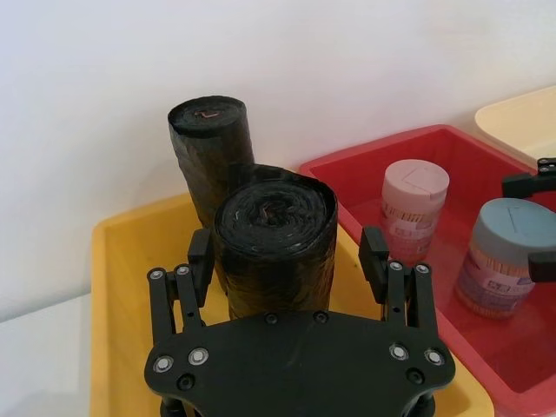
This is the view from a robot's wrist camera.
d(the surface at (261, 278), the surface at (398, 328)) (inches)	2
farther from camera (the surface at (398, 328) vs the garbage bag seen at (274, 234))	garbage bag seen at (274, 234)
which nearer the surface at (136, 31) vs the surface at (440, 172)	surface at (136, 31)
lens-to-surface at (518, 279) distance (inches)	9
